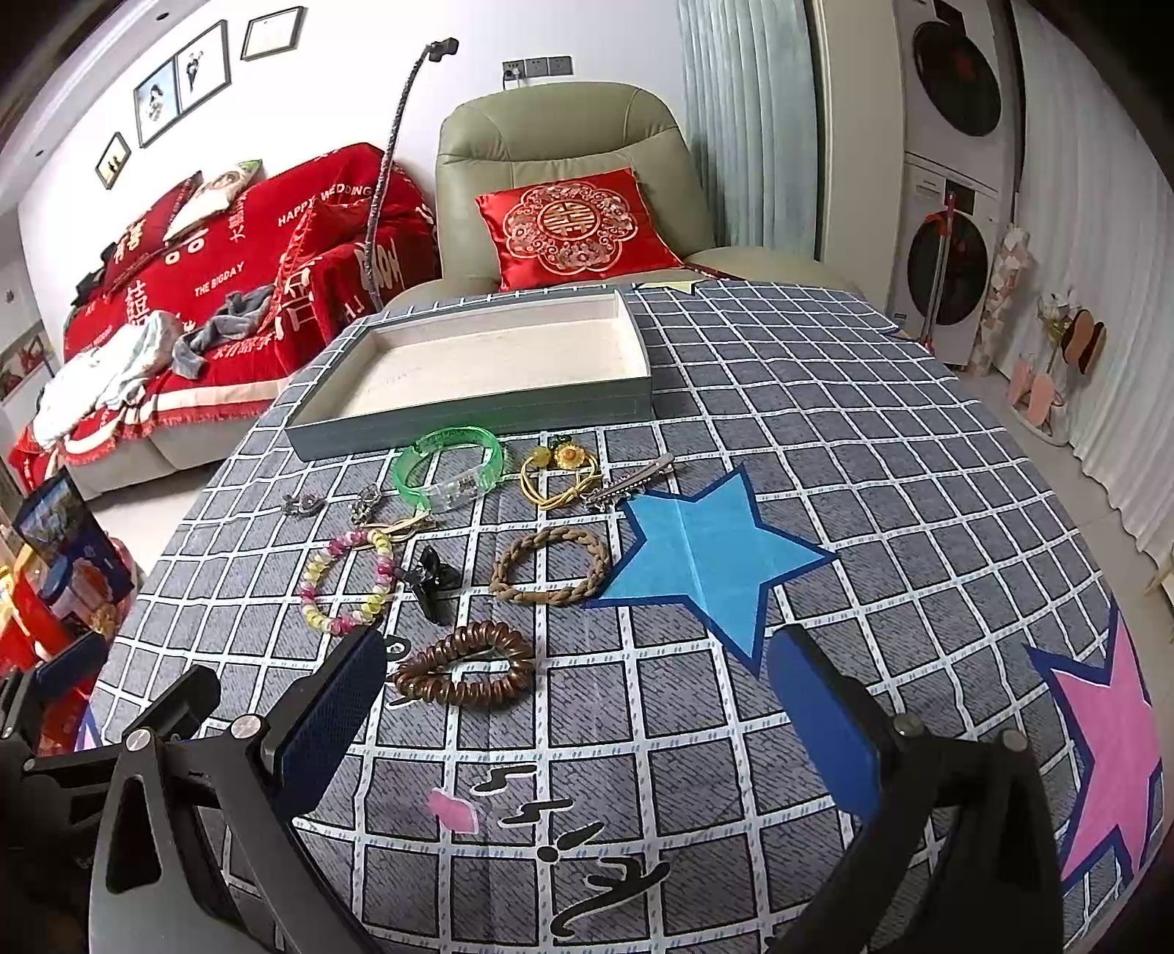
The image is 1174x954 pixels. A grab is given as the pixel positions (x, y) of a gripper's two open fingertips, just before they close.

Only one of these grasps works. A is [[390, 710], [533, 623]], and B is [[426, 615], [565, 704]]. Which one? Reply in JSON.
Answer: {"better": "A", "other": "blocked"}

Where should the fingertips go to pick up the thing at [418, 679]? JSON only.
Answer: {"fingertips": [[461, 619], [477, 727]]}

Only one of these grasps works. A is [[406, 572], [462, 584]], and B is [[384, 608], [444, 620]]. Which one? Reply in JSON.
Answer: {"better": "A", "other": "slips"}

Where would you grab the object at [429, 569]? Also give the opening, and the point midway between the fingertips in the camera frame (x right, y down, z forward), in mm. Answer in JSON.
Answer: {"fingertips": [[399, 583], [464, 586]], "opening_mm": 38, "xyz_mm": [-75, 43, 224]}

